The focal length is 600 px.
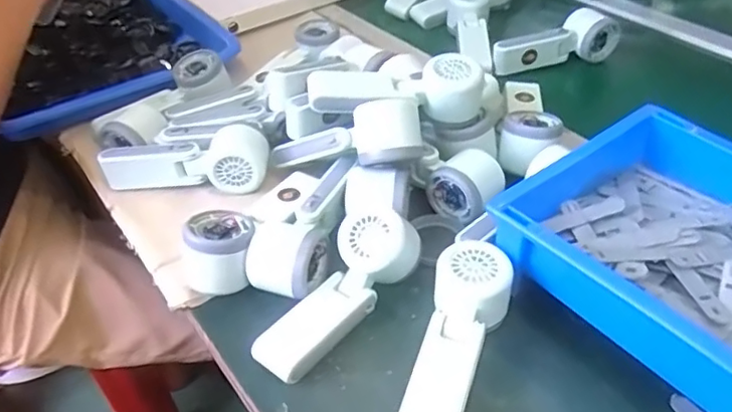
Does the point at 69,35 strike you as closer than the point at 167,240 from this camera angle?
No

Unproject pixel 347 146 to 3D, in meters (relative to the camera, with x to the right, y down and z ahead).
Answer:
(-0.018, -0.056, 0.565)

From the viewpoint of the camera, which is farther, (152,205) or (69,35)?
(69,35)

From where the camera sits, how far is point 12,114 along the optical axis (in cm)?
65.0

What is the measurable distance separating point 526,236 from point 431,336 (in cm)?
10.3

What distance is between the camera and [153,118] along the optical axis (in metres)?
0.66

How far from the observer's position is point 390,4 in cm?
91.0

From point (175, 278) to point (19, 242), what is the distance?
13.03 inches

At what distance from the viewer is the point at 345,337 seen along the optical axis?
475mm

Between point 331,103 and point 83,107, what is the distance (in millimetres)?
317

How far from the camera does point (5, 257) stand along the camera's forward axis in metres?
0.72

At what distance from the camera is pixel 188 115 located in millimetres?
650

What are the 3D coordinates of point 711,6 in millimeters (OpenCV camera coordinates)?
(629, -364, 1092)

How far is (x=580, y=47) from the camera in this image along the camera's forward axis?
2.558 feet

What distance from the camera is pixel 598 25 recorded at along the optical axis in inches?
30.21

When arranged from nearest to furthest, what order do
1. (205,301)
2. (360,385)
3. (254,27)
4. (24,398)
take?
(360,385) → (205,301) → (254,27) → (24,398)

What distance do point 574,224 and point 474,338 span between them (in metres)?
0.13

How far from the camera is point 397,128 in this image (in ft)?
1.74

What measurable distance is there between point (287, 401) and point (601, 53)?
0.62 m

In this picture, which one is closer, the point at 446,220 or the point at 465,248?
the point at 465,248

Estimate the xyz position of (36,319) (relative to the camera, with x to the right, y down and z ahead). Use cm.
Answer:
(-40.0, 13.7, 72.8)

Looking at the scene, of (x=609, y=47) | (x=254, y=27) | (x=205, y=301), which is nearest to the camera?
(x=205, y=301)

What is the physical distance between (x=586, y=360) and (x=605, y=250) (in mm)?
83
